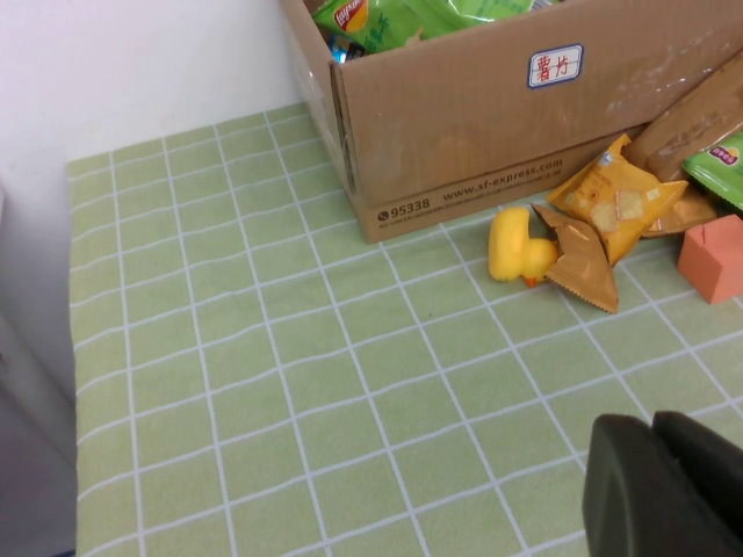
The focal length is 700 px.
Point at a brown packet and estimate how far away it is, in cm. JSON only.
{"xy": [582, 269], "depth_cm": 45.4}
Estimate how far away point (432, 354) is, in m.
0.45
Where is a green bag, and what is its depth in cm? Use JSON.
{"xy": [715, 167], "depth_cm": 46.7}
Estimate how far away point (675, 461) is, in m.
0.09
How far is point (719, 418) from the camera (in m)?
0.40
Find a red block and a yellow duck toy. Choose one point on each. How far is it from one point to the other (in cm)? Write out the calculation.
Red block: at (711, 261), depth ≈ 44.5 cm
Yellow duck toy: at (517, 255), depth ≈ 47.2 cm
Gap in the image plane ≈ 11.6 cm
Depth gap = 47.2 − 44.5 = 2.7 cm
Distance = √(gap in the image plane² + depth gap²) = √(11.6² + 2.7²) = 11.9 cm
